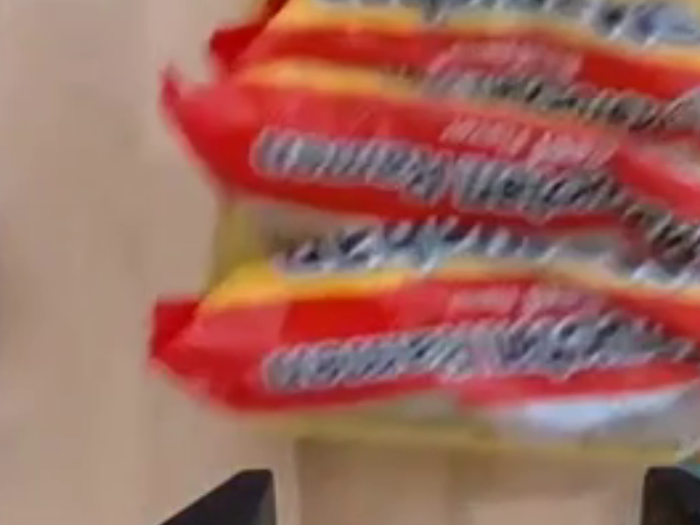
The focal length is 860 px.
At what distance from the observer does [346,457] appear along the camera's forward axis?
0.253 metres

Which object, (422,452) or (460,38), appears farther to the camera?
(422,452)

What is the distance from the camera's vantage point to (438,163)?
16.6 centimetres

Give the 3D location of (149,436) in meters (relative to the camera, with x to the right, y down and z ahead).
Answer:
(-0.058, 0.051, 0.250)

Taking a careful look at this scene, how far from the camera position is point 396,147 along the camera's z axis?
0.165 metres

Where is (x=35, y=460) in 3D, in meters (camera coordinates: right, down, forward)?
(-0.090, 0.057, 0.246)

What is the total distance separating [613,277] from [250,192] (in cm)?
7.1

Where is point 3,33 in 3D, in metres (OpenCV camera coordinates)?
(-0.111, -0.073, 0.290)

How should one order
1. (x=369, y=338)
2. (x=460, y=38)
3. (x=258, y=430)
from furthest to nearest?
1. (x=258, y=430)
2. (x=460, y=38)
3. (x=369, y=338)

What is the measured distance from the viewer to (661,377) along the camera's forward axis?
6.17 inches

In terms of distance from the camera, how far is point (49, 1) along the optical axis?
29.5cm

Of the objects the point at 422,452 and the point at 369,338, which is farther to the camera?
the point at 422,452

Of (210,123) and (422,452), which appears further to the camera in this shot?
(422,452)

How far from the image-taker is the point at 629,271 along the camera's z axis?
0.534 feet

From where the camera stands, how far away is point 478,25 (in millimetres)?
175

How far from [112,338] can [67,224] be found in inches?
1.53

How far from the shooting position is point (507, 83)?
0.173 metres

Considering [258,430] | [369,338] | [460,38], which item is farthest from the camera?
[258,430]

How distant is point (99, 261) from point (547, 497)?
0.504 ft

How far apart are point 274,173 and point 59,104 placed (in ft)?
0.469

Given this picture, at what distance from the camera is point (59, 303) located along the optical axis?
26.0 cm

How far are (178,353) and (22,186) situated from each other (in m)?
0.145

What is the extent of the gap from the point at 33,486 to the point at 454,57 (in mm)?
168
